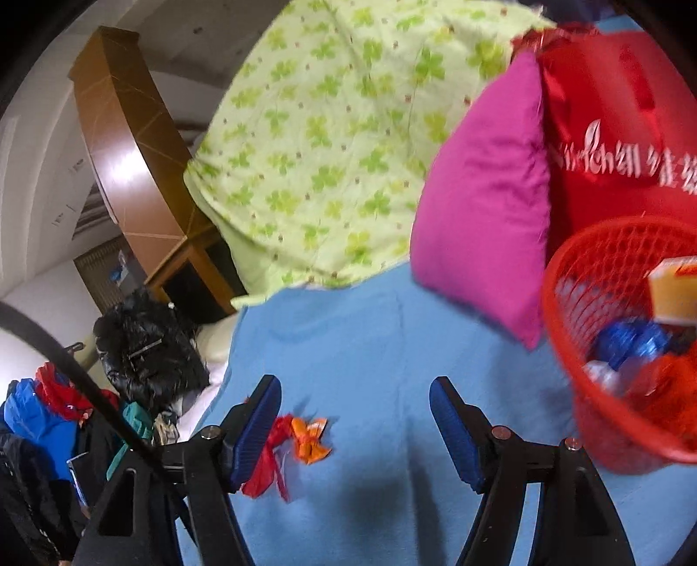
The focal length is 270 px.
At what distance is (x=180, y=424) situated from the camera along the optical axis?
0.60 m

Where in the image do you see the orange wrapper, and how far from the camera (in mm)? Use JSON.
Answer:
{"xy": [310, 440], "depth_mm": 319}

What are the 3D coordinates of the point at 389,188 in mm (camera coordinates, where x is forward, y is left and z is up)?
(861, -127, 412)

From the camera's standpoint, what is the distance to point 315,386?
448 millimetres

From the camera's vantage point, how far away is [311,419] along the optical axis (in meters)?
0.38

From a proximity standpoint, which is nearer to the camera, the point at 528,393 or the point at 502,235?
the point at 528,393

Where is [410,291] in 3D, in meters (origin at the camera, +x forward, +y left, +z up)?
(0.543, -0.117, 0.032)

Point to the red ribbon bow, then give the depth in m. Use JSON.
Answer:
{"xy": [269, 455], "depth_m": 0.342}

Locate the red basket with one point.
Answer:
[562, 314]

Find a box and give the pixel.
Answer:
(673, 292)

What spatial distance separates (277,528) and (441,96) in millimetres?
890

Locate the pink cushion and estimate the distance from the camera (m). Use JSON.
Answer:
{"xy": [484, 218], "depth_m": 0.284}

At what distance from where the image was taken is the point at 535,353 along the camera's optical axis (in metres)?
0.27

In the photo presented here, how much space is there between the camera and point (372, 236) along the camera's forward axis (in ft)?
2.82

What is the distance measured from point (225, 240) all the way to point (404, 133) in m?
0.90

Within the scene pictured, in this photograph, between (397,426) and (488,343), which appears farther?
(488,343)

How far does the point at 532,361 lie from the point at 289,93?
1.15 metres

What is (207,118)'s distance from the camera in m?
2.73

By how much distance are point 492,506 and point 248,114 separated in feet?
4.15

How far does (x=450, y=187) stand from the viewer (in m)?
0.34

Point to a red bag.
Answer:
(619, 131)

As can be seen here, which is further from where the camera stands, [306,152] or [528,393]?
[306,152]

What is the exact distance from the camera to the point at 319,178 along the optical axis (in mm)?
920
